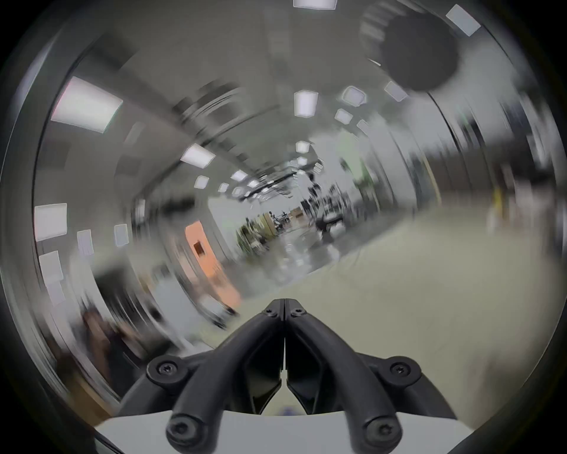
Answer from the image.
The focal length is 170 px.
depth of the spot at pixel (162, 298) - 179.2 cm
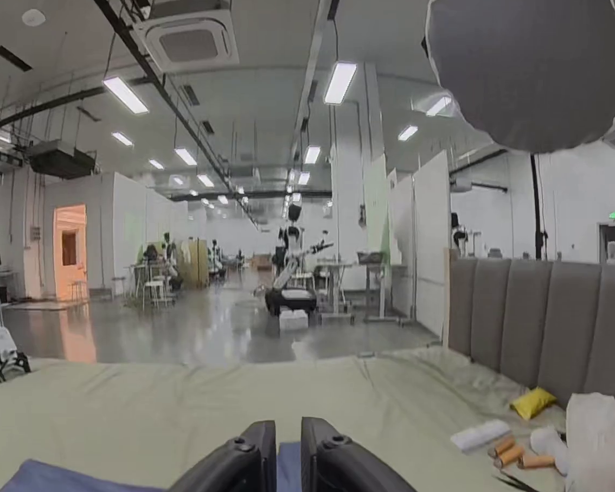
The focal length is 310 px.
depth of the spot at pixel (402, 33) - 466.0 cm
